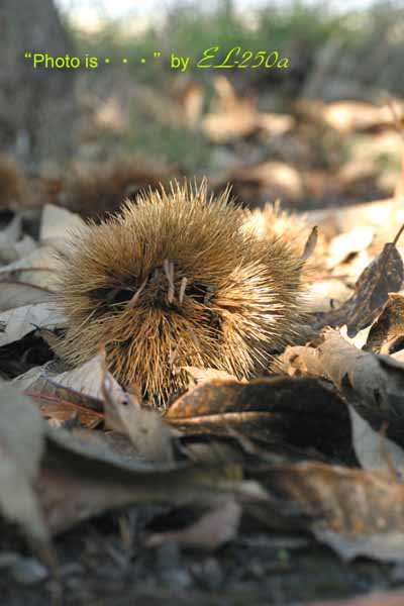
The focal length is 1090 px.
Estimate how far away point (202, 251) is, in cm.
41.2
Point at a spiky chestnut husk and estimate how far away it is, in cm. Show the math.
Location: (177, 290)
Endpoints: (58, 298), (300, 284)
Apparent size = sqrt((300 - 58)^2 + (298 - 284)^2) = 242 px
Actual size ≈ 9.3 cm
Distance from the camera = focal length * actual size / apparent size = 1090 * 9.3 / 242 = 41.9 cm
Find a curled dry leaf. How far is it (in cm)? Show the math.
Location: (124, 484)
Endpoints: (39, 480), (266, 494)
Apparent size = sqrt((266 - 39)^2 + (494 - 480)^2) = 227 px
Actual size ≈ 6.9 cm
Distance from the camera = focal length * actual size / apparent size = 1090 * 6.9 / 227 = 33.1 cm
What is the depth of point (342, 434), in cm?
37.4
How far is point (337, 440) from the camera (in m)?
0.375
